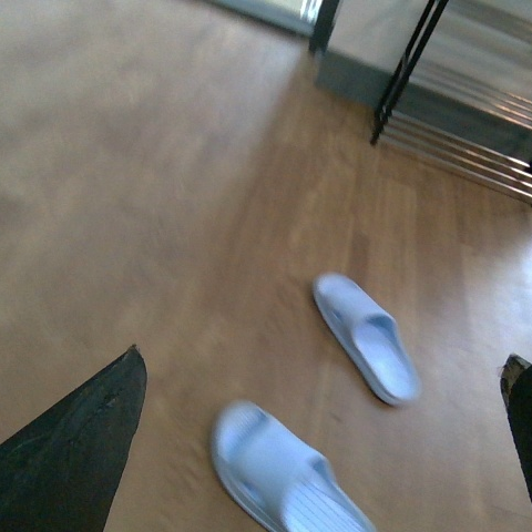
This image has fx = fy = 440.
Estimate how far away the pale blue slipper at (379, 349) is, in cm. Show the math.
True size ≈ 25.6 cm
Endpoints: (327, 273), (413, 400)
Apparent size = sqrt((413 - 327)^2 + (400 - 273)^2) = 153 px
Depth = focal length * true size / apparent size = 440 * 25.6 / 153 = 73.6 cm
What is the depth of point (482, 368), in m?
0.794
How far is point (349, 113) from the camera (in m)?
1.229
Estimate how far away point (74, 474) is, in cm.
7.4
